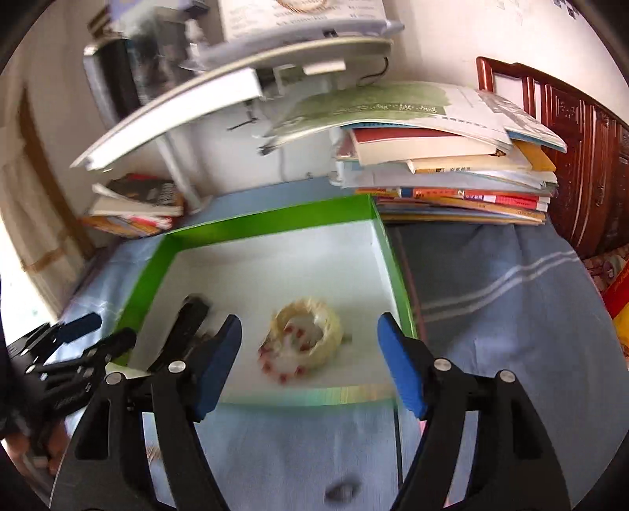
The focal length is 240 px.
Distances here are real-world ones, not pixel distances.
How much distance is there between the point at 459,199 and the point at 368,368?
24.3cm

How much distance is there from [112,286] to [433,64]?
30.29 inches

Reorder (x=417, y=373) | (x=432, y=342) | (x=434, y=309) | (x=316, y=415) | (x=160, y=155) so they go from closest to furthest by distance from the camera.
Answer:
(x=417, y=373)
(x=316, y=415)
(x=432, y=342)
(x=434, y=309)
(x=160, y=155)

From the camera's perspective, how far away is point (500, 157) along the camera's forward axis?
206 mm

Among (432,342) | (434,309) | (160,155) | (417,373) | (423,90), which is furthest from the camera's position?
(160,155)

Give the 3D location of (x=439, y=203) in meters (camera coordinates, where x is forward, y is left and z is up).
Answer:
(0.279, -0.168, 0.067)

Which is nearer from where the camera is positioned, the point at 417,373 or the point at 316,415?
the point at 417,373

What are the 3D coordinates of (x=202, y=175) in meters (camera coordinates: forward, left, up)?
(0.521, 0.262, 0.193)

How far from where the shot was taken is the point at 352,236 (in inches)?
11.23

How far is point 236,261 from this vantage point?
316 mm

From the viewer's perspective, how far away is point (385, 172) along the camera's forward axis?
25.9cm

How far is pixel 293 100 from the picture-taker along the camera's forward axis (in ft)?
1.309

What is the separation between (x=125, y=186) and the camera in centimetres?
42.6

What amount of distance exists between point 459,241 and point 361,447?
0.812 feet

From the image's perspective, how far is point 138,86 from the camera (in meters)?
0.216

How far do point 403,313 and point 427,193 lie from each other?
16.0 cm

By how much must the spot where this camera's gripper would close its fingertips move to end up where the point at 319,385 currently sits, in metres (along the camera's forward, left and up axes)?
(0.056, -0.006, -0.075)

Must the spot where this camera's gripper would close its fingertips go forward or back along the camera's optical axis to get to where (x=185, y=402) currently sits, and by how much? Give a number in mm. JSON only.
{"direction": "back", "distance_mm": 71}

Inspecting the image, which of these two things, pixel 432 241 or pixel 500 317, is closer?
pixel 500 317

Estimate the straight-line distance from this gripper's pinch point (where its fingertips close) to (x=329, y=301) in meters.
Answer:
0.123

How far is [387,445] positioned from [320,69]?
1.049ft

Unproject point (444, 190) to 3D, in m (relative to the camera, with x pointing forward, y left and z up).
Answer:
(0.241, -0.153, 0.075)

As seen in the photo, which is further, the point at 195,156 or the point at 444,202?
the point at 195,156

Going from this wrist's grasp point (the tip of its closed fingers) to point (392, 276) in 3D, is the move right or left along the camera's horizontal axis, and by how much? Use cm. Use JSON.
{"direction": "right", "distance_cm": 6.5}

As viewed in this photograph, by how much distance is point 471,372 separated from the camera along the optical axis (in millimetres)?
155

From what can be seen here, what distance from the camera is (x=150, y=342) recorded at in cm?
22.2

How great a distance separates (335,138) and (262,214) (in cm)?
21.4
